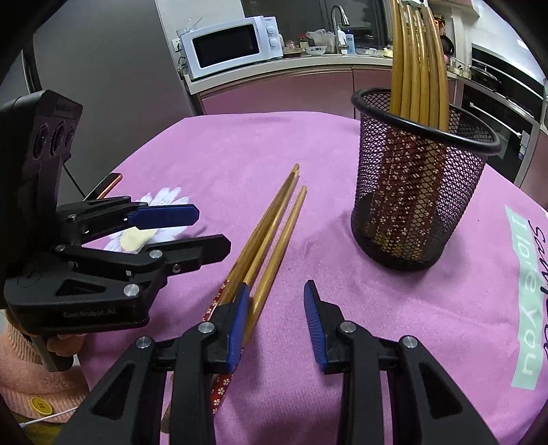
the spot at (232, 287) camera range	5.1 inches
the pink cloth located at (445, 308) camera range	3.7 inches
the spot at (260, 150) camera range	9.8 inches
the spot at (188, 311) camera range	5.0 inches
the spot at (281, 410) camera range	3.3 inches
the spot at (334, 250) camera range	5.5 inches
